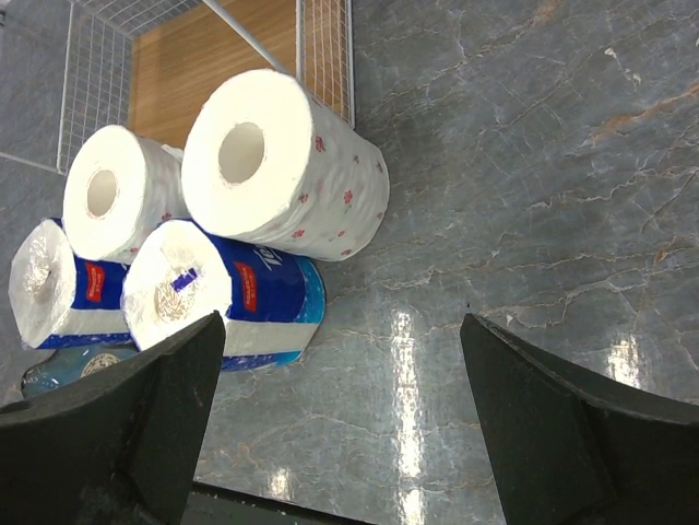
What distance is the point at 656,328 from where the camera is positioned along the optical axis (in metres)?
0.249

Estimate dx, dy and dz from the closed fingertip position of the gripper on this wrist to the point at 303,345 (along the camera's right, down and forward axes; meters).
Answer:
(-0.035, 0.046, 0.201)

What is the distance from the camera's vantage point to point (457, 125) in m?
0.322

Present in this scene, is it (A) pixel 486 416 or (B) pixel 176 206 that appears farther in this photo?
(B) pixel 176 206

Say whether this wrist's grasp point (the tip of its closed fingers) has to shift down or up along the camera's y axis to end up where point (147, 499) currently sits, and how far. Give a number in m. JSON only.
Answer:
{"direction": "down", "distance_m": 0.030}

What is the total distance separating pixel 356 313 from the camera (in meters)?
0.344

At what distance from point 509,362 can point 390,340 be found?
22.5 cm

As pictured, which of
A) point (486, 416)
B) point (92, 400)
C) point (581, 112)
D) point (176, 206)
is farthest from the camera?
point (176, 206)

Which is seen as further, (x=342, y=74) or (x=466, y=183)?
(x=342, y=74)

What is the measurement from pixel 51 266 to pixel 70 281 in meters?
0.033

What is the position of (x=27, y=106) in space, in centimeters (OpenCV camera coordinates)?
(-49.8, -24.4, 65.7)

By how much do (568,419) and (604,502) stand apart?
1.4 cm

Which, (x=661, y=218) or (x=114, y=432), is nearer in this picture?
(x=114, y=432)

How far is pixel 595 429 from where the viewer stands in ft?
0.230

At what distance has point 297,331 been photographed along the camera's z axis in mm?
331

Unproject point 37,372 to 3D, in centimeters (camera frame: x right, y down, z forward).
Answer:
(-35.6, 12.5, 48.5)

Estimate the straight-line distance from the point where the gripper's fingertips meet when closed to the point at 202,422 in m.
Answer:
0.054

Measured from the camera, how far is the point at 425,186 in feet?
1.078

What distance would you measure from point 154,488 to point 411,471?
25.2 cm

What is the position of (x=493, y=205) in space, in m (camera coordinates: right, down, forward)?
(0.103, -0.041, 0.303)

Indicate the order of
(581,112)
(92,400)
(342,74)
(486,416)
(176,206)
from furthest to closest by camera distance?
(342,74)
(176,206)
(581,112)
(486,416)
(92,400)

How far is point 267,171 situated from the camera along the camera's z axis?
0.836ft

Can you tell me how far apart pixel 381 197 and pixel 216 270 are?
0.137 meters

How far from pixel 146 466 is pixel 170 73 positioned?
48.7cm

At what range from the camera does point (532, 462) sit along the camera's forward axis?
0.094 m

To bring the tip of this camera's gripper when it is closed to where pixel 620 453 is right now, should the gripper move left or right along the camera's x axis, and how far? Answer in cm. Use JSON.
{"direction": "right", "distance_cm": 4.3}

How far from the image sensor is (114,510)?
0.078 meters
